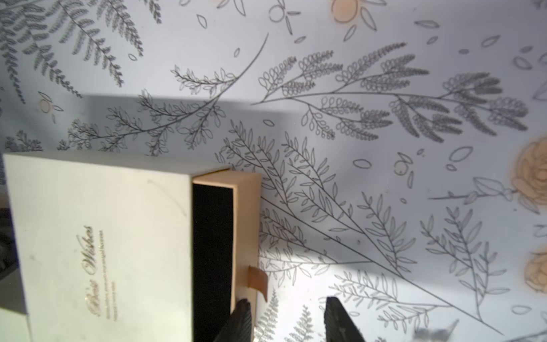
1. Can you tell how far the spot at x=523, y=22 is from the camera? Reply in plain English.
8.2 cm.
2. The spot at x=350, y=133 — depth? Reply in plain English.
Estimated at 10.2 cm.
3. Find the distance between the spot at x=127, y=138 and the spot at x=523, y=22. Reply in plain English.
About 18.7 cm, straight-line.
4. Estimate the distance from the camera to the spot at x=312, y=247. Reply in plain English.
Close to 11.2 cm.
5. camera to the spot at x=209, y=107 distance pls
Reply in plain English.
The depth is 11.9 cm.
6. Could you estimate how far the spot at x=518, y=129 is from the camera? Reply in plain English.
Roughly 8.5 cm from the viewpoint.
7. When you look at this picture and think about how far things are from the camera, which would you say is nearer, the spot at x=127, y=138 or the spot at x=473, y=300? Reply in plain English.
The spot at x=473, y=300 is closer.
